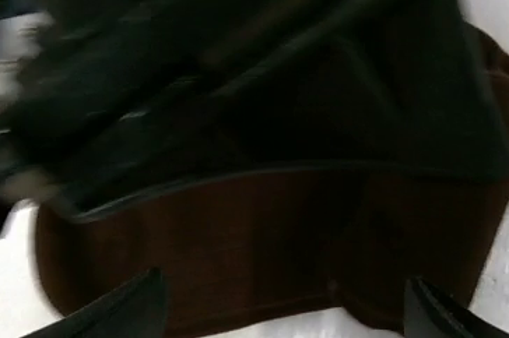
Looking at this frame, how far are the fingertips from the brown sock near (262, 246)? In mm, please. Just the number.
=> 55
